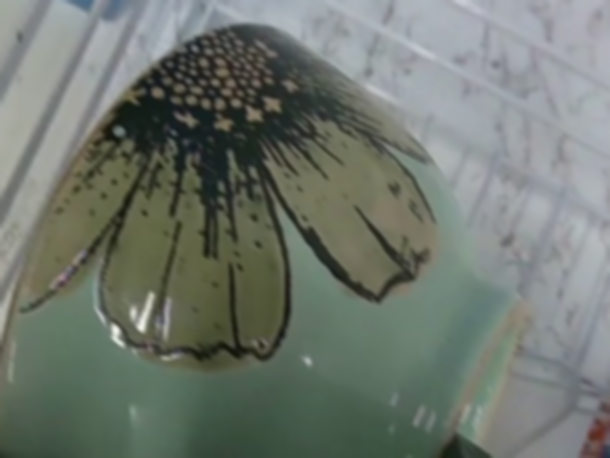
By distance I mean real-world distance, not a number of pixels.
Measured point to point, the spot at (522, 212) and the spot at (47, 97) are 19.1 centimetres apart.
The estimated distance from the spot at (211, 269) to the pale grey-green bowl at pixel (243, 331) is 1.0 centimetres.
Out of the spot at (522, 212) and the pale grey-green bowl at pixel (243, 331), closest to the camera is the pale grey-green bowl at pixel (243, 331).
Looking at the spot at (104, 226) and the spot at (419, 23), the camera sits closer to the spot at (104, 226).
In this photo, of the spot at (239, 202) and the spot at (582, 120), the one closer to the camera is the spot at (239, 202).
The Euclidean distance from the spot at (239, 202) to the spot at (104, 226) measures 2.0 centimetres.
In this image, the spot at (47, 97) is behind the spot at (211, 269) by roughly 17.6 centimetres.
